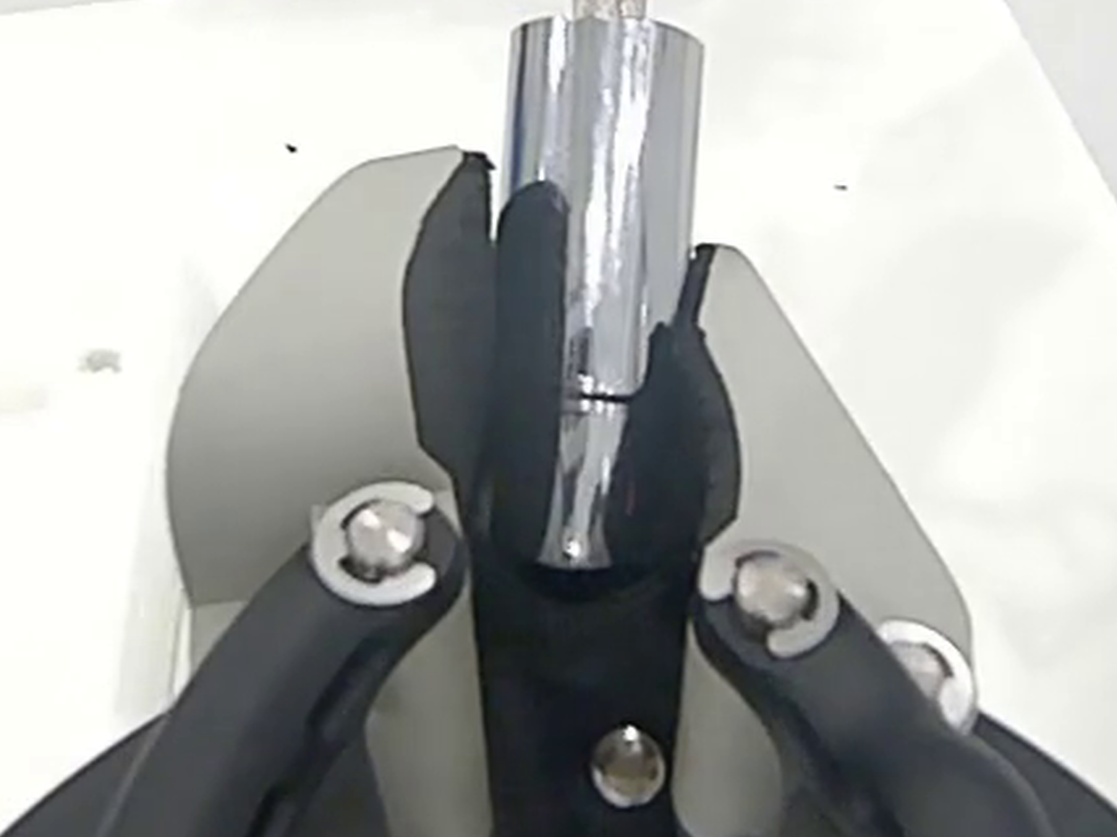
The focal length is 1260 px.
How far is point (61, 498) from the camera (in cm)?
42.3
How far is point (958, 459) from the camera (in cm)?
45.1
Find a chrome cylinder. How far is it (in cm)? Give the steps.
Position in the image: (605, 95)
Edge pixels: (578, 567), (607, 18)
Span in pixels = √((607 − 578)² + (567 − 18)²) = 550 px
Actual span ≈ 5.0 cm
Depth = focal length × actual span ÷ span in pixels = 1260 × 5.0 ÷ 550 = 11.5 cm
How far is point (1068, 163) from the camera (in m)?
0.550
